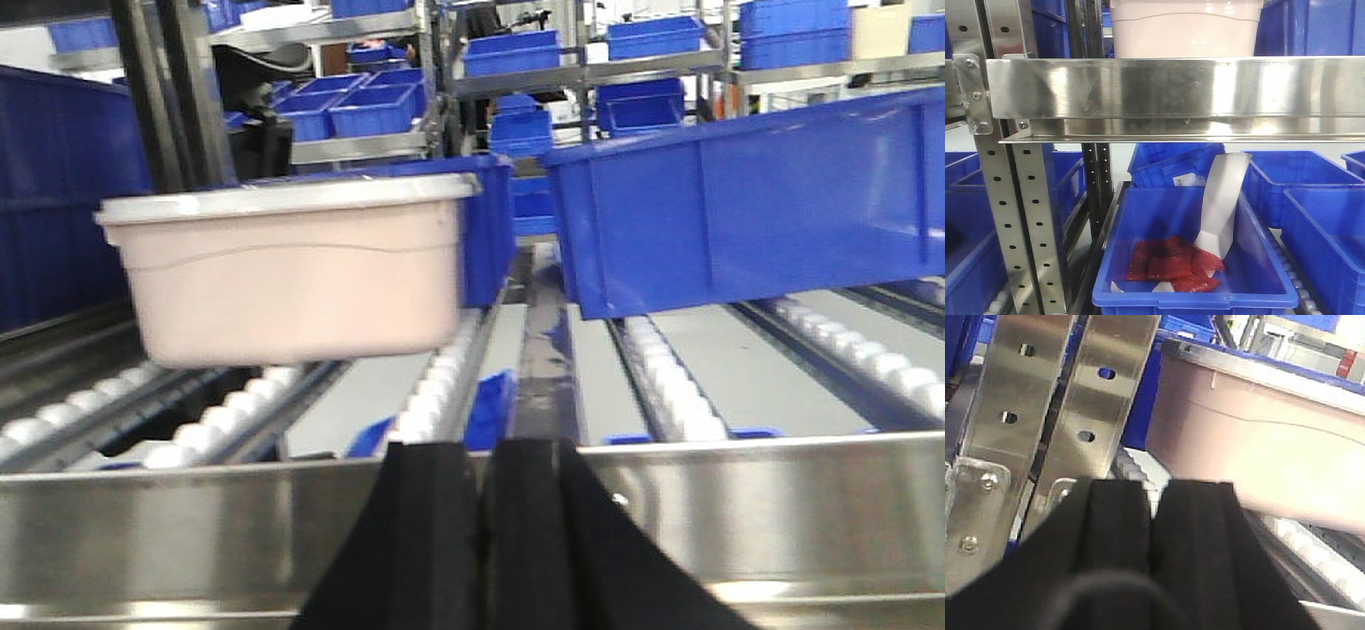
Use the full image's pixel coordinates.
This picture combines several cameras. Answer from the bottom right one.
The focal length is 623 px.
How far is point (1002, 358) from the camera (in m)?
0.409
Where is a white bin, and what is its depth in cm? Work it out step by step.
Position in the image: (1295, 447)
Opposite edges: (1266, 512), (1309, 379)
Size in pixels = √((1309 − 1266)² + (512 − 379)²) = 140 px
Actual size ≈ 15.6 cm
Depth = focal length × actual size ÷ size in pixels = 623 × 15.6 ÷ 140 = 69.4 cm
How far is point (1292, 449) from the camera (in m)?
0.666
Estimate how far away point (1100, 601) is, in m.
0.080
